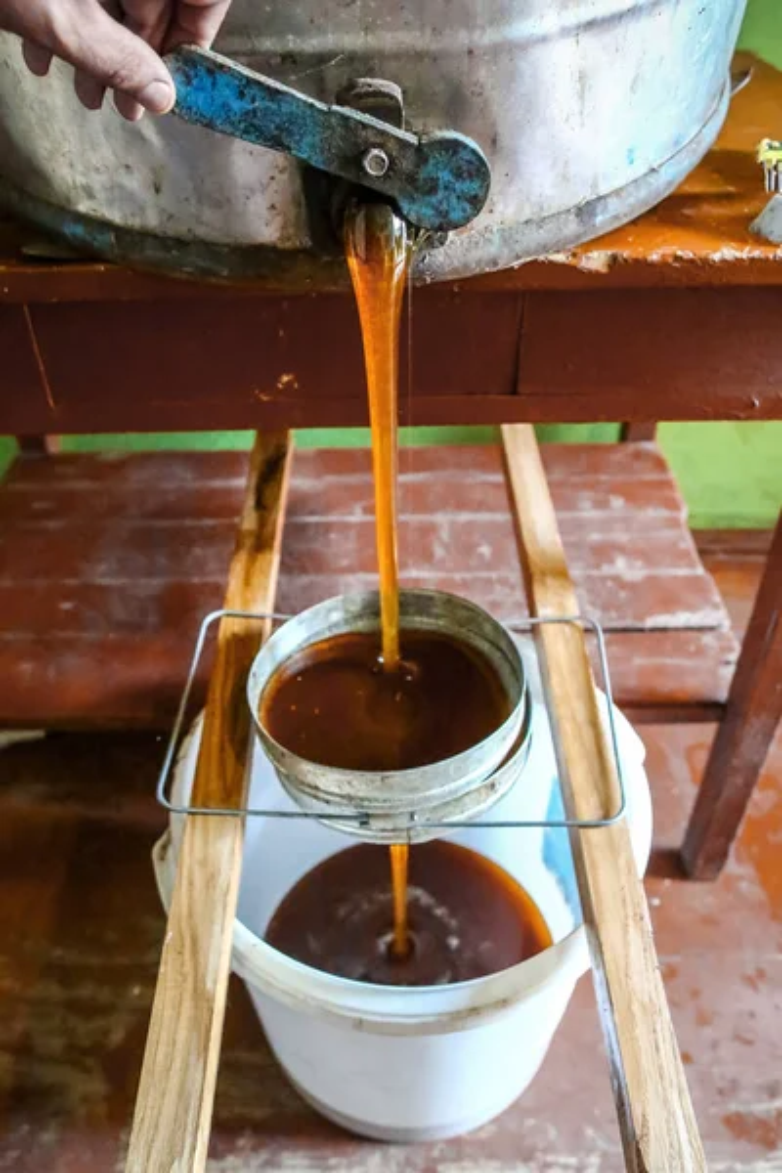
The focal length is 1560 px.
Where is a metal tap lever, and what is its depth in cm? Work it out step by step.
Pixel: (335, 139)
Endpoints: (167, 61), (483, 198)
Span in the image = √((483 - 167)² + (198 - 61)²) = 344 px
Physical span ≈ 16.4 cm
Distance = focal length × physical span / span in the image = 1560 × 16.4 / 344 = 74.4 cm
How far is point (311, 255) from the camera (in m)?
0.821
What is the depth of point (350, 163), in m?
0.749
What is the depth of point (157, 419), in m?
0.931
